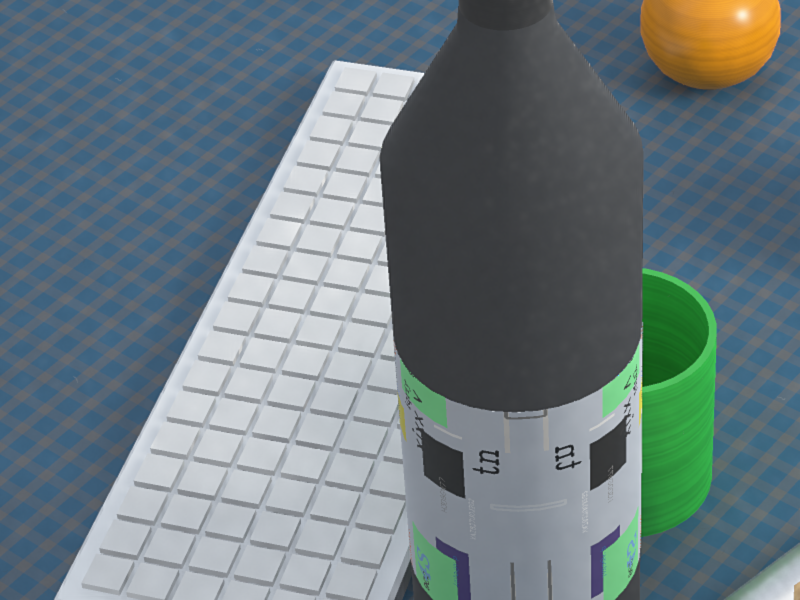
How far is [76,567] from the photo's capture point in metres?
1.06

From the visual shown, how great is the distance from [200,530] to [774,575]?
0.23m

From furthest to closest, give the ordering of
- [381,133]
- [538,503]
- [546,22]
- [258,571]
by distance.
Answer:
[381,133]
[258,571]
[538,503]
[546,22]

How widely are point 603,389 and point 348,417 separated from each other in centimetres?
21.6

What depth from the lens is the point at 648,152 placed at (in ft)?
4.09

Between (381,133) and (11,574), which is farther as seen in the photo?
(381,133)

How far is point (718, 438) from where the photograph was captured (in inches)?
43.62

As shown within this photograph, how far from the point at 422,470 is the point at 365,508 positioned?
0.12 metres

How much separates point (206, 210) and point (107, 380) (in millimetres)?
117

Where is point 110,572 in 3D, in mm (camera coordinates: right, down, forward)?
(-114, 107, 1049)

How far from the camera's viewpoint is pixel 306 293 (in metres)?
1.16

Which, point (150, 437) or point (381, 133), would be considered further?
point (381, 133)

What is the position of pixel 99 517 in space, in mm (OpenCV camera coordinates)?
(-121, 88, 1075)

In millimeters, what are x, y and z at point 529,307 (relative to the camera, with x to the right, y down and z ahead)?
(43, 2, 874)

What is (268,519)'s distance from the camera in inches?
41.93

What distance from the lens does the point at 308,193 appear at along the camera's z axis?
1.22 metres

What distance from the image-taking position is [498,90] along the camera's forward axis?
33.18 inches

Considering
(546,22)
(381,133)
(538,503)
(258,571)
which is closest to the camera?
(546,22)

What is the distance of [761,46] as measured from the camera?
1.25 m

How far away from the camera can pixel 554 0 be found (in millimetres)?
1340

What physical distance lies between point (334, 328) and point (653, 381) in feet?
0.46

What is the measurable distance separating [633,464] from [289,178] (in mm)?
315

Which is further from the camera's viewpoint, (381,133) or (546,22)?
(381,133)
